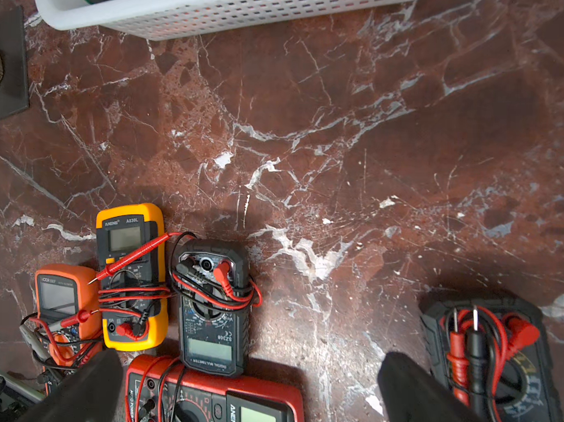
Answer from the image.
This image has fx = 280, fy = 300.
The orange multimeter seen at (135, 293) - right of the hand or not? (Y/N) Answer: N.
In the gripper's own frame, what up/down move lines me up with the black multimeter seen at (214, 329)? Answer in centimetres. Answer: 12.1 centimetres down.
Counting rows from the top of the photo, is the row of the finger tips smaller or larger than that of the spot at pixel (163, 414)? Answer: Smaller.
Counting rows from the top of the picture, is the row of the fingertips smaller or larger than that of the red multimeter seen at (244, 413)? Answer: Smaller.
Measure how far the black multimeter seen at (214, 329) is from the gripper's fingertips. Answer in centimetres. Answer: 17.1 centimetres.
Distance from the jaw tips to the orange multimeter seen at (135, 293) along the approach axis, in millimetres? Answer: 153 millimetres.
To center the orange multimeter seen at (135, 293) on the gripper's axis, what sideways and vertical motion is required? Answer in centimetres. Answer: 11.8 centimetres to the left; 11.5 centimetres down.
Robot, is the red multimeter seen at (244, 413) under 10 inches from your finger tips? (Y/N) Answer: Y.
